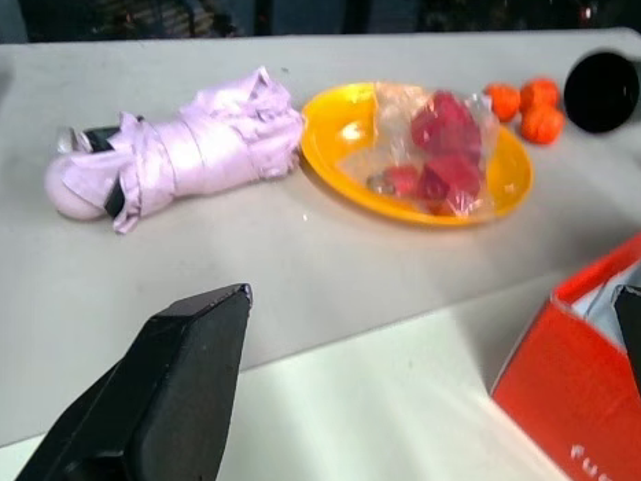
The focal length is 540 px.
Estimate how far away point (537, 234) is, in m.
0.419
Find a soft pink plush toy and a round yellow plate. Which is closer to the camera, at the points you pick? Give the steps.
Soft pink plush toy: pixel (183, 154), depth ≈ 33.7 cm
Round yellow plate: pixel (346, 149), depth ≈ 43.7 cm
Compare the depths: 33.7 < 43.7
Closer: soft pink plush toy
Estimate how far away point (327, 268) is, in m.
0.348
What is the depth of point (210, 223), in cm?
35.6
